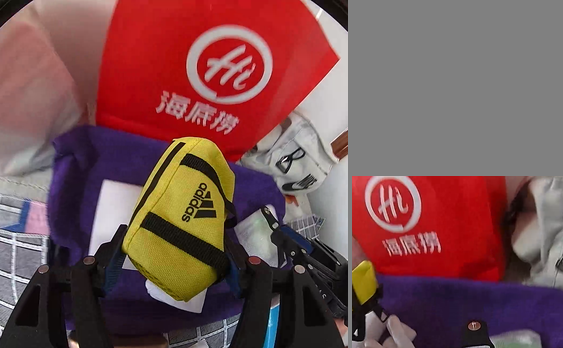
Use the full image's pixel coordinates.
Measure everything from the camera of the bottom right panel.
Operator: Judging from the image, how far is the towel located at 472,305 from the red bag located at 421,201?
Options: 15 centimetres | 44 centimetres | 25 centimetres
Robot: 15 centimetres
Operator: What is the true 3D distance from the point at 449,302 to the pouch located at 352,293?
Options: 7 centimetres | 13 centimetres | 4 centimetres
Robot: 13 centimetres
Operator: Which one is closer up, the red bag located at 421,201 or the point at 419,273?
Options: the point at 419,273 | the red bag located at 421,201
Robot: the red bag located at 421,201
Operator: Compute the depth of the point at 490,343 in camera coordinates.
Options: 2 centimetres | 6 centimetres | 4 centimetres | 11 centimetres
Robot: 11 centimetres
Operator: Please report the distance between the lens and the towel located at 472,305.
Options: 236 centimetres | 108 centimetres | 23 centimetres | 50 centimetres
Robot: 23 centimetres
